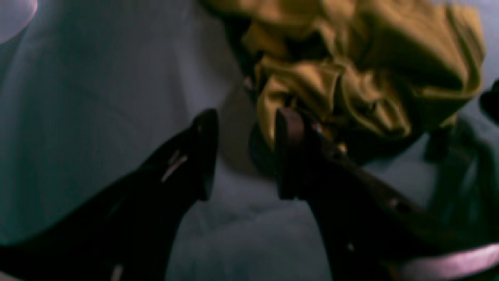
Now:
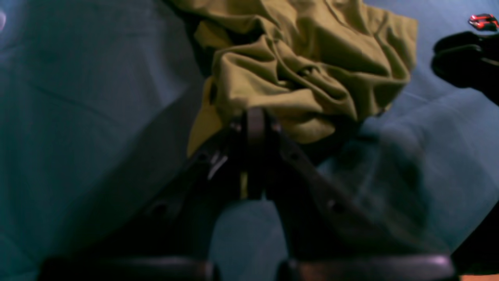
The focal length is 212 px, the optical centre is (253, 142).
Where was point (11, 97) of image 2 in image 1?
[37, 92]
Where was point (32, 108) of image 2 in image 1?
[56, 104]
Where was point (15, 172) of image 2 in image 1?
[29, 169]
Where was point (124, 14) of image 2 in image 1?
[157, 15]
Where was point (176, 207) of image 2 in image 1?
on the gripper
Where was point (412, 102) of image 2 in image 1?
[479, 123]
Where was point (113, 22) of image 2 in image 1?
[146, 22]
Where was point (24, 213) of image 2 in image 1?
[29, 214]
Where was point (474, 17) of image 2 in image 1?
out of view
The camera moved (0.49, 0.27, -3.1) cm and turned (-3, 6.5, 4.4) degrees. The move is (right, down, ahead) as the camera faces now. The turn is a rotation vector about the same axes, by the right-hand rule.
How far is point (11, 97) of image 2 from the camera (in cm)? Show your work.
Same point in image 1: (37, 92)
Lens distortion: too large to triangulate
Depth by eye ≈ 21.5 cm
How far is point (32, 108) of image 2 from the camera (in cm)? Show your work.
Same point in image 1: (56, 104)
Lens distortion: too large to triangulate
Depth by eye ≈ 21.5 cm
